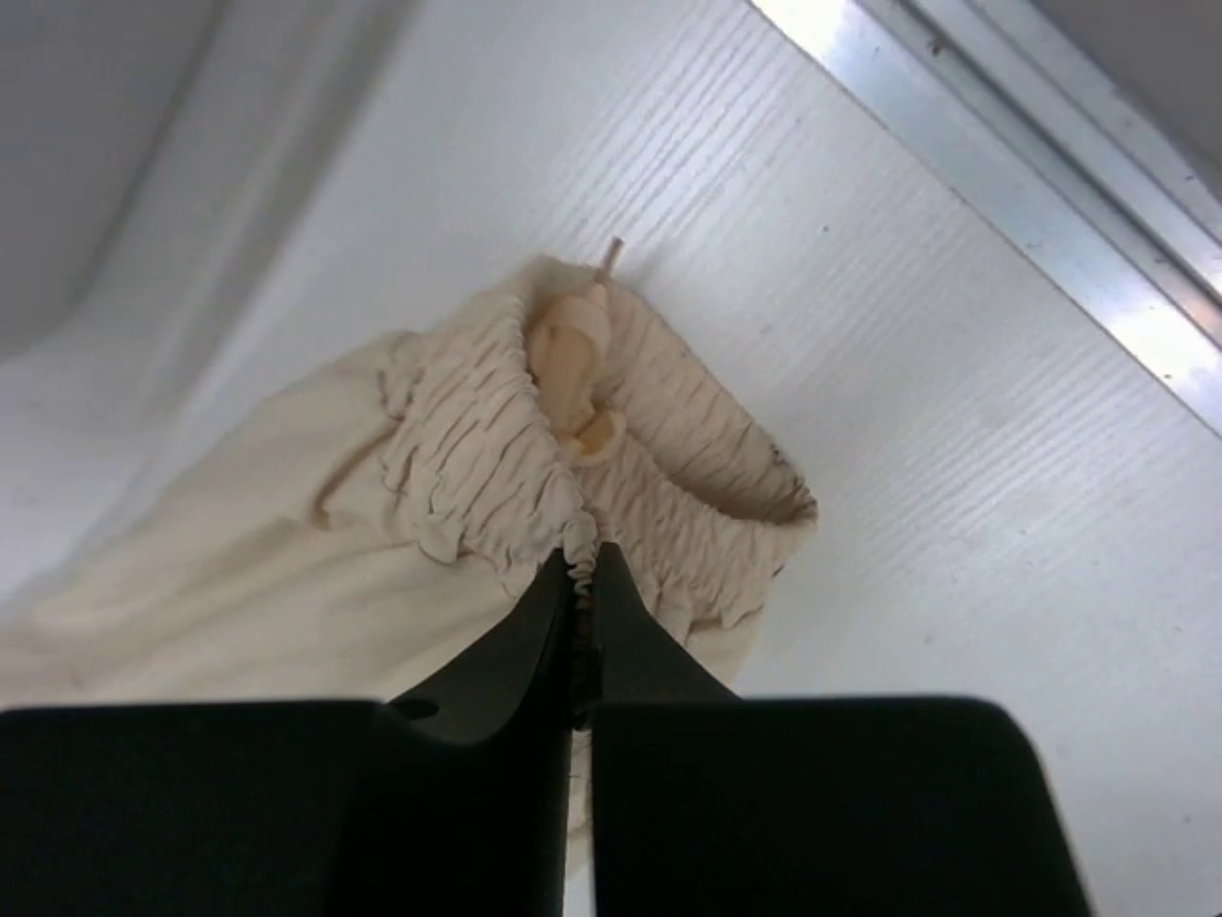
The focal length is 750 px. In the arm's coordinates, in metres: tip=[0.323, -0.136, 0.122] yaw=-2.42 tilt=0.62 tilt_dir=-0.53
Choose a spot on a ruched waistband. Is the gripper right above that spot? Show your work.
Ruched waistband: at (487, 449)
Where the gripper would land: (665, 440)
Offset right in the picture: about -0.033 m
Offset up in the picture: about 0.014 m
Picture right, in the arm's axes = (cos(yaw), sin(yaw)) = (cos(-2.42), sin(-2.42)) = (-0.751, -0.661)
Picture up, in the arm's axes = (-sin(yaw), cos(yaw)) = (0.661, -0.751)
Move = offset right * picture right + offset up * picture up = -0.033 * (-0.751, -0.661) + 0.014 * (0.661, -0.751) = (0.034, 0.011) m
Target = tip + move = (0.323, -0.136) + (0.034, 0.011) = (0.357, -0.125) m
Length of the move = sqrt(0.034^2 + 0.011^2) = 0.036 m
Lined up (within 0.02 m)? 0.036 >= 0.02, so no
